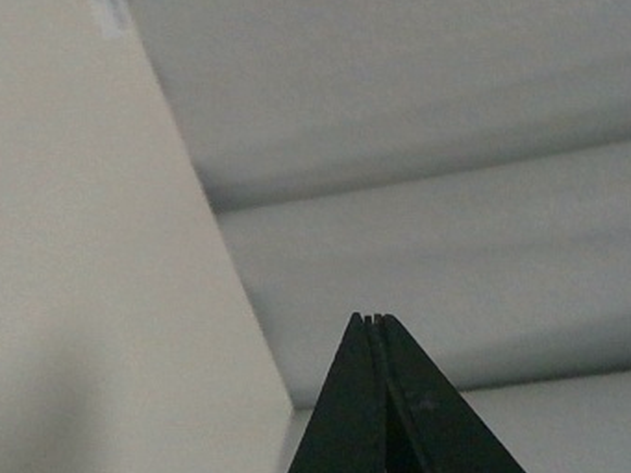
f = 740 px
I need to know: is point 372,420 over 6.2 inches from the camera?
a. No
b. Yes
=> a. No
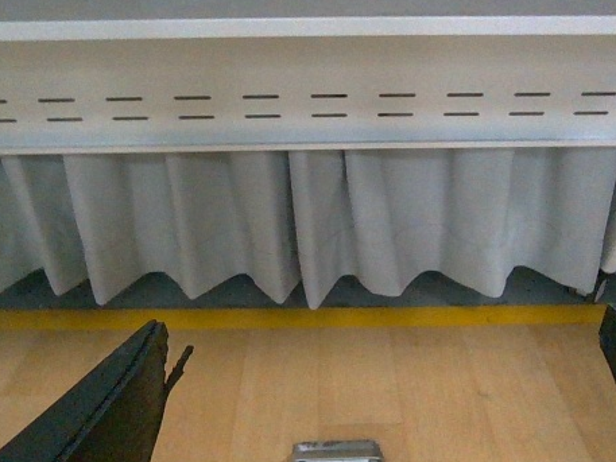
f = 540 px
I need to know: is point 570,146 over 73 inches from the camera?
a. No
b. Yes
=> a. No
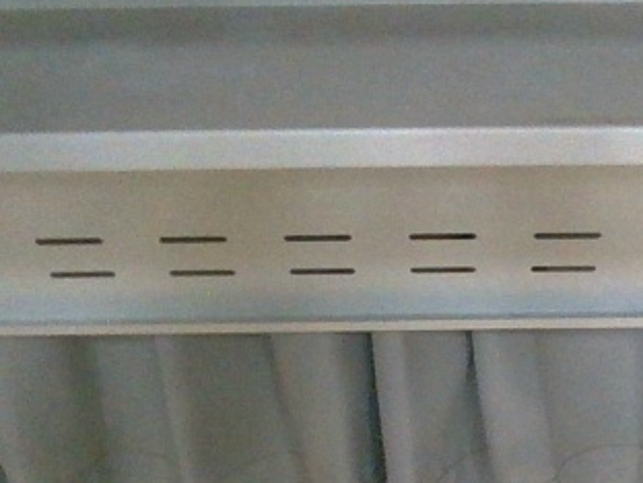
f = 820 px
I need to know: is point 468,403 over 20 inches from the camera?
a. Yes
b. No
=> a. Yes
